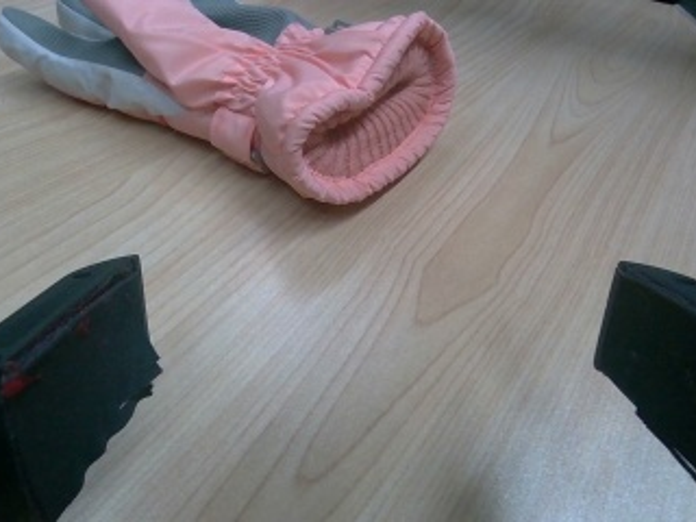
- In this image, is the surface at 649,288 over 0.045 metres away from the camera? Write 1 for yes and 0 for no.
- 1
- In this image, is the surface at 568,462 over 0.063 metres away from the camera? Write 1 for yes and 0 for no.
- 1
- In this image, is the surface at 694,309 over 0.05 metres away from the camera? Write 1 for yes and 0 for no.
- 1
- In this image, is the surface at 316,92 over 0.07 metres away from the camera? Write 1 for yes and 0 for no.
- 1
- In this image, is the surface at 494,209 over 0.08 metres away from the camera? Write 1 for yes and 0 for no.
- 1
